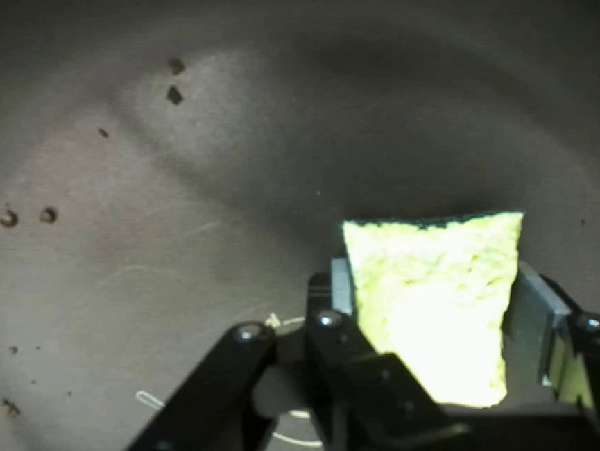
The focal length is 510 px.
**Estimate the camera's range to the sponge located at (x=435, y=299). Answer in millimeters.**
147 mm

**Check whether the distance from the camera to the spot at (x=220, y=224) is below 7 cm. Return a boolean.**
false

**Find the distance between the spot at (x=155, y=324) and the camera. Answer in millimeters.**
179 mm

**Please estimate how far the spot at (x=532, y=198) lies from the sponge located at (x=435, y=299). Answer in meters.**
0.046 m

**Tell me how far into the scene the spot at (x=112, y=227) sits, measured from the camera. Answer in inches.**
6.5 in

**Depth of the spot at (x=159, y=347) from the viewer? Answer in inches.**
7.2 in

